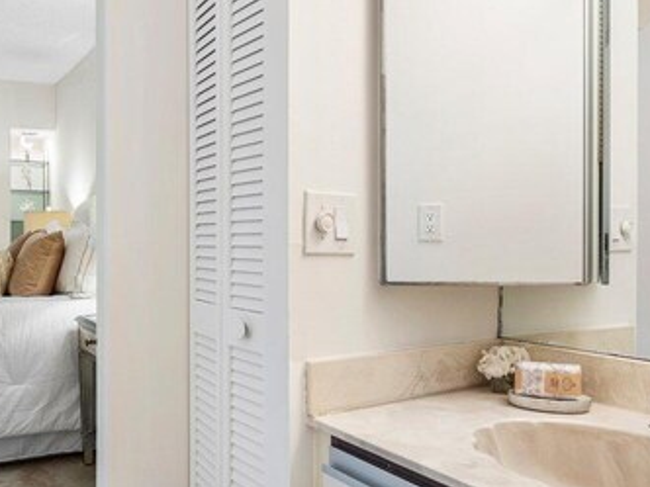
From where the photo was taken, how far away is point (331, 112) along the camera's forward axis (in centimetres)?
128

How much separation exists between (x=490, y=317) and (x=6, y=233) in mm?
4932

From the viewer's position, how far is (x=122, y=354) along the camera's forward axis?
5.14 ft

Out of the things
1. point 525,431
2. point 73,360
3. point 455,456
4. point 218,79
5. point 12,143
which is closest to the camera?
point 455,456

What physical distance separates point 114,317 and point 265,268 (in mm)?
515

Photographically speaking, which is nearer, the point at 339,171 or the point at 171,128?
the point at 339,171

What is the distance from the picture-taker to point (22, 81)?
17.6 ft

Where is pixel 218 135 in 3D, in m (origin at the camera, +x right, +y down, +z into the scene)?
(-0.26, -0.26, 1.49)

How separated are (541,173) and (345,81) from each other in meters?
0.48

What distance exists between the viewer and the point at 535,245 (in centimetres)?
144

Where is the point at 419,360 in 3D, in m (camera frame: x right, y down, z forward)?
(0.20, 0.26, 1.40)

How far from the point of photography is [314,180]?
4.11ft

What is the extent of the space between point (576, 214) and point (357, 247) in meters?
0.50

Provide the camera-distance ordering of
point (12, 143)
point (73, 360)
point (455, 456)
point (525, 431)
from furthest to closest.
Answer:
point (12, 143)
point (73, 360)
point (525, 431)
point (455, 456)

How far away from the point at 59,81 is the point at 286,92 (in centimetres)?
496

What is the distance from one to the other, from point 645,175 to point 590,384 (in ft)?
1.46

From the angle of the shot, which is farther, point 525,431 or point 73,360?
point 73,360

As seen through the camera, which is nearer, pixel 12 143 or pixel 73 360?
pixel 73 360

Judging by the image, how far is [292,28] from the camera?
1.22 metres

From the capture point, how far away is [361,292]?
1.33 metres

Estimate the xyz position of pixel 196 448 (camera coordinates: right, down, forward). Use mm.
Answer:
(-344, 546, 1630)

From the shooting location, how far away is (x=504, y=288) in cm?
159

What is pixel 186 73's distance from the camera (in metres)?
1.68
